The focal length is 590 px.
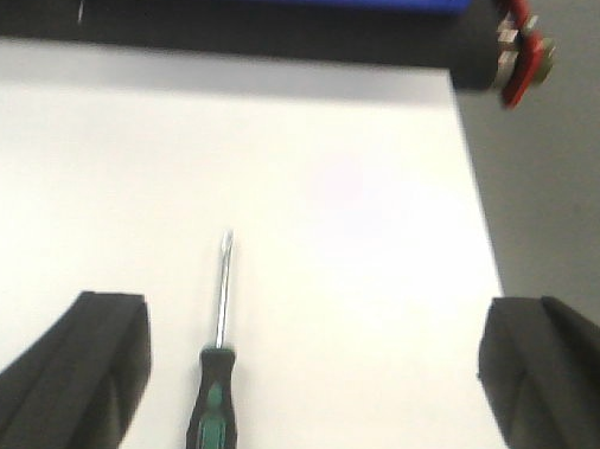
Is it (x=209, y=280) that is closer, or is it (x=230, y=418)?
(x=230, y=418)

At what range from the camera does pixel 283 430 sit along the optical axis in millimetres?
408

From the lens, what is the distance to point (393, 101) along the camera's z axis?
0.585 m

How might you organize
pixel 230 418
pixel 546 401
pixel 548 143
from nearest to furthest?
pixel 546 401
pixel 230 418
pixel 548 143

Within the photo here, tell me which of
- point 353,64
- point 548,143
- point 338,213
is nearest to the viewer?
point 338,213

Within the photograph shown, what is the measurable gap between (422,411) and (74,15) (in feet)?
1.610

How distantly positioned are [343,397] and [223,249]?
14.8cm

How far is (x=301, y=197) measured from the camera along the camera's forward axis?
0.514m

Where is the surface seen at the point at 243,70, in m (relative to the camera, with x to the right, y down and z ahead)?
(-0.058, -0.158, 0.595)

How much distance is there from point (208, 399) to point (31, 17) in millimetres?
429

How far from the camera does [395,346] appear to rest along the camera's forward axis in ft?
1.461

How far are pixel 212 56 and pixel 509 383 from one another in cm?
55.5

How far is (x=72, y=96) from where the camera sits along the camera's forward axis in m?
0.558

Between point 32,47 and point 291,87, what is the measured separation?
260 millimetres

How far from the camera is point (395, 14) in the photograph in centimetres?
61.2

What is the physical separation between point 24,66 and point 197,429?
0.396 meters

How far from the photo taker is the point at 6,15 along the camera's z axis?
23.16 inches

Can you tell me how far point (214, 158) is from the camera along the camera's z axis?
0.530 m

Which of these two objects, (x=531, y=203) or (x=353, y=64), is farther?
(x=531, y=203)

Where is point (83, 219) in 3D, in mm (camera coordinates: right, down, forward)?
(-175, -4, 487)

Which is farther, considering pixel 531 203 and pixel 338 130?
pixel 531 203

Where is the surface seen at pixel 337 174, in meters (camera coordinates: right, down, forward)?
(0.034, -0.045, 0.530)

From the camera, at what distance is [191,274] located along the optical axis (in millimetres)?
467
